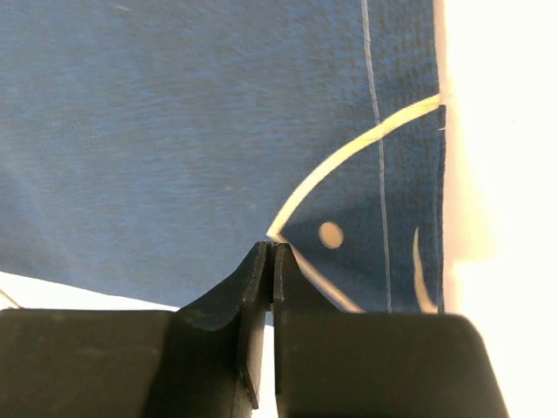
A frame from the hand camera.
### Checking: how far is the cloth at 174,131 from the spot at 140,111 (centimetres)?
1.9 centimetres

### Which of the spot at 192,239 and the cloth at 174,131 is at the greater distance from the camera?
the spot at 192,239

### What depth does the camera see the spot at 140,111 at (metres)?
0.150 metres

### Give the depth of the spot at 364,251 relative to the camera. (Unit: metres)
0.136 metres

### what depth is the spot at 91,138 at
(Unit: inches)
6.9 inches

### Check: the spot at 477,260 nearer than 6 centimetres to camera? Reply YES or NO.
NO

